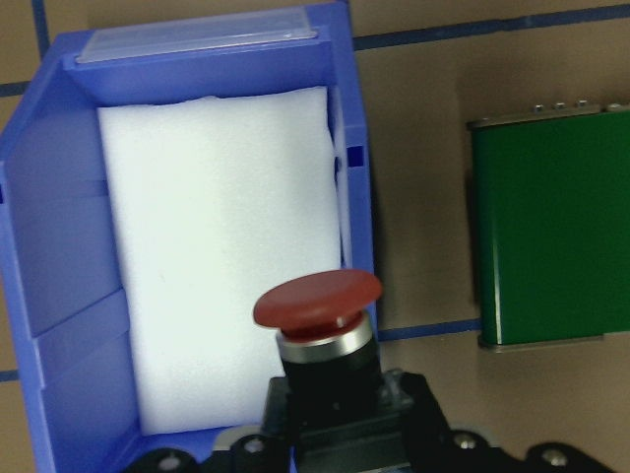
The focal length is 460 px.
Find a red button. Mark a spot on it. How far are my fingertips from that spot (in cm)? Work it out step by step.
Where the fingertips would meet: at (352, 402), depth ≈ 16.0 cm
Red button: at (320, 304), depth ≈ 12.4 cm
Forward = object depth - fingertip depth = 12.4 - 16.0 = -3.6 cm
Right of the fingertips ≈ -1.2 cm
Down from the fingertips ≈ -3.9 cm
Distance = √(forward² + right² + down²) = √((-3.6)² + (-1.2)² + (-3.9)²) = 5.4 cm
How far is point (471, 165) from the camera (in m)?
0.371
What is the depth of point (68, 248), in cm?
29.3
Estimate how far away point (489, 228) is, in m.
0.311
